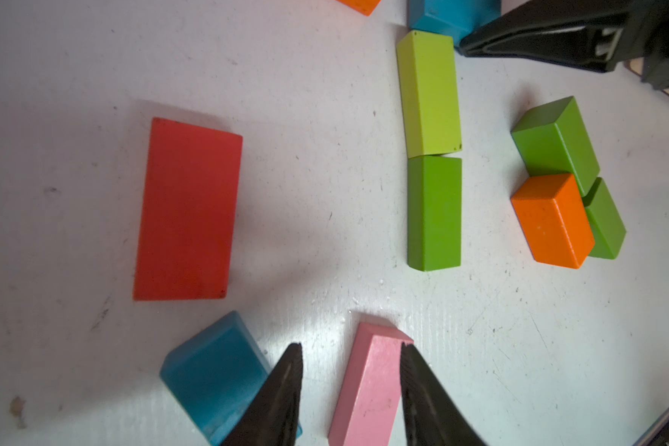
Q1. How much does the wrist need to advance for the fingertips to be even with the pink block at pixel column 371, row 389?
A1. 1.5 cm

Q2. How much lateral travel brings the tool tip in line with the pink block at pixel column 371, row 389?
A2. Right by 1.1 cm

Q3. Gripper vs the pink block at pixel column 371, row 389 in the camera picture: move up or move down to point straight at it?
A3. Down

